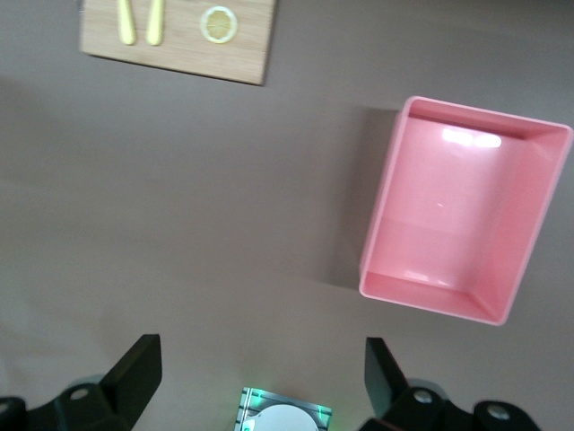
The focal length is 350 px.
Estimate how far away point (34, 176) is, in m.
0.691
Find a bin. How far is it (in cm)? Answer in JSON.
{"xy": [457, 216], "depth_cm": 62.9}
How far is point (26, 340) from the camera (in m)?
0.771
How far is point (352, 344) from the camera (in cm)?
69.9
